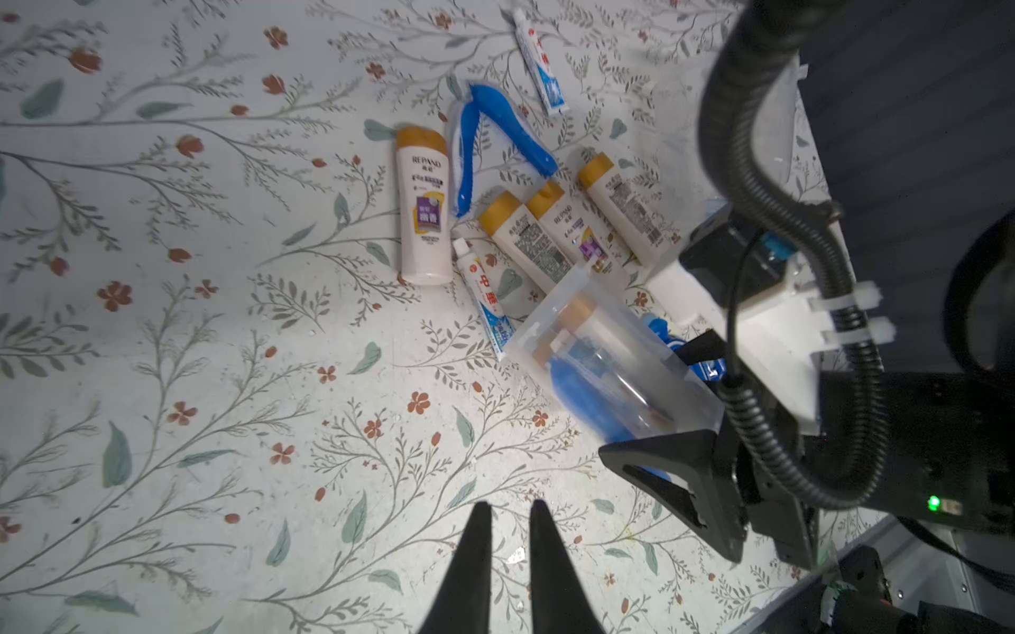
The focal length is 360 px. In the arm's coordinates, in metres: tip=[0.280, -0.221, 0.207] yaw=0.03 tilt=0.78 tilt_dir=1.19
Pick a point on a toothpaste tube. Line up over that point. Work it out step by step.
Toothpaste tube: at (537, 62)
Going straight down, the gripper lands at: (412, 446)
Error right in the picture ≈ 0.098 m
Error up in the picture ≈ 0.339 m
Picture right, in the arm's axes = (cos(yaw), sin(yaw)) = (cos(0.03), sin(0.03)) = (1.000, 0.030)
Picture up, in the arm's axes = (-sin(yaw), cos(yaw)) = (-0.030, 1.000)
Move = error right * picture right + error up * picture up = 0.098 * (1.000, 0.030) + 0.339 * (-0.030, 1.000) = (0.088, 0.342) m
Target = tip + move = (0.280, -0.221) + (0.088, 0.342) = (0.368, 0.121) m
Length of the move = sqrt(0.088^2 + 0.342^2) = 0.353 m
Lined up already (within 0.02 m)? 0.353 >= 0.02, so no
